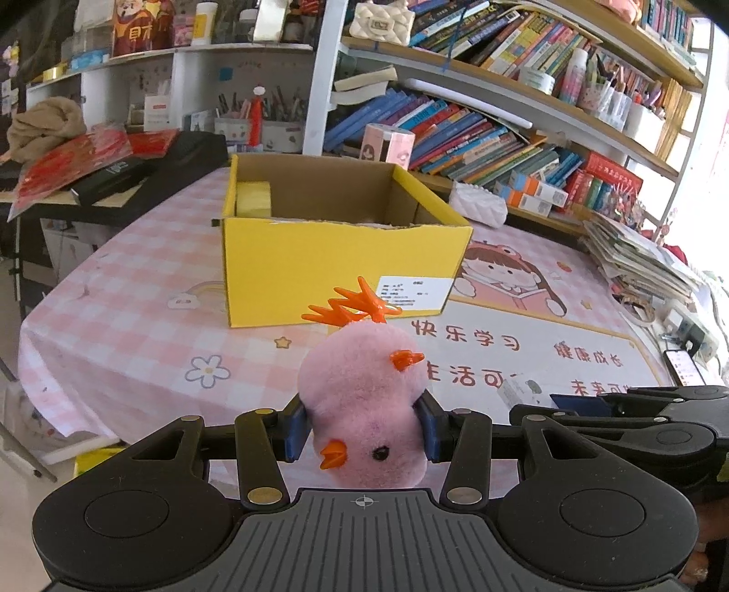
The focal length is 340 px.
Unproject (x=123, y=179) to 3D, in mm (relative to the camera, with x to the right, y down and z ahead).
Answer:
(-460, -256, 487)

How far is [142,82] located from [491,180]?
1189mm

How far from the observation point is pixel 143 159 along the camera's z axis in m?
0.526

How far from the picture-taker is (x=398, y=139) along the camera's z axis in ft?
1.558

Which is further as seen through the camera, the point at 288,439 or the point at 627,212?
the point at 627,212

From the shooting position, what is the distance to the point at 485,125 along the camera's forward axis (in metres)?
0.675

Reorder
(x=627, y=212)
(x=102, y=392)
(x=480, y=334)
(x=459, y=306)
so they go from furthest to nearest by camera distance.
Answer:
(x=627, y=212) > (x=459, y=306) > (x=480, y=334) > (x=102, y=392)

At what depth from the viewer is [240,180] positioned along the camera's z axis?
0.413m

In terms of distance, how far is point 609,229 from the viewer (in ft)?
1.920

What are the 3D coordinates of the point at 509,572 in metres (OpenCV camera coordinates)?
(0.022, 0.040, 0.038)

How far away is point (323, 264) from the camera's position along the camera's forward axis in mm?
295

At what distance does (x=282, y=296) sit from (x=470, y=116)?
0.655 m

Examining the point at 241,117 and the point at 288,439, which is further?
the point at 241,117

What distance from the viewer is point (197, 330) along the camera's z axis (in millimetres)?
305

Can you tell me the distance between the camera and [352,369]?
0.116m

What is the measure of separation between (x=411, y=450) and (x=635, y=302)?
0.712 meters

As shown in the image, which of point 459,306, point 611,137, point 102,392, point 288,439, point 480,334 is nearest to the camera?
point 288,439

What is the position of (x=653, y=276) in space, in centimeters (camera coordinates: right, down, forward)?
(61.7, -8.2, 53.7)

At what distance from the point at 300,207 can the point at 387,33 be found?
431 millimetres

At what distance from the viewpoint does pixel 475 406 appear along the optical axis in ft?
0.987

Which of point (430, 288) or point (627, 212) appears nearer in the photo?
point (430, 288)

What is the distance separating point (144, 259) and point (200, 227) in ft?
0.367

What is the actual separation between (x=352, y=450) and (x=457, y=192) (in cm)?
64.0
